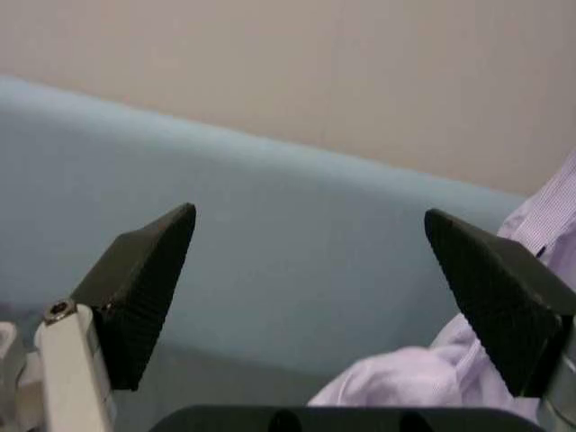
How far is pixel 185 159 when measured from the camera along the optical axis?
1.973ft

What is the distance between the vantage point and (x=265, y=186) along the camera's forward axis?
614mm

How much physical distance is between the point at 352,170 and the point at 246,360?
1.364ft

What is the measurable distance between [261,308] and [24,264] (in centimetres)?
51.2

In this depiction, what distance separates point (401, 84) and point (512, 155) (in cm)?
33.1

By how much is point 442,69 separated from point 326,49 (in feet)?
0.906

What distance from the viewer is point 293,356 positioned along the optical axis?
2.269 feet

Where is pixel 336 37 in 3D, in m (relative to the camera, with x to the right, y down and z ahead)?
(0.115, -0.304, 0.656)

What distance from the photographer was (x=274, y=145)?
0.643 m

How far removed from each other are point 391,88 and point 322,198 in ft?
0.887

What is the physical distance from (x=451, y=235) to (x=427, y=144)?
696mm

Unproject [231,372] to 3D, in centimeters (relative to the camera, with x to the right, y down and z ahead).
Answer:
(-12.3, 26.8, 67.1)

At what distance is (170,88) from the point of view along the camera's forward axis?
677 millimetres

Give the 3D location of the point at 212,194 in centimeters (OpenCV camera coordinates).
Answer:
(-15.2, -3.5, 61.3)

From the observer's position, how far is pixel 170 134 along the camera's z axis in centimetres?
61.3

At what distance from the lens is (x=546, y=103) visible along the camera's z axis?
2.305 feet

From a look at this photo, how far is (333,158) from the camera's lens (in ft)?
2.159

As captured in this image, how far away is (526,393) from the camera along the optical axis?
0.265ft
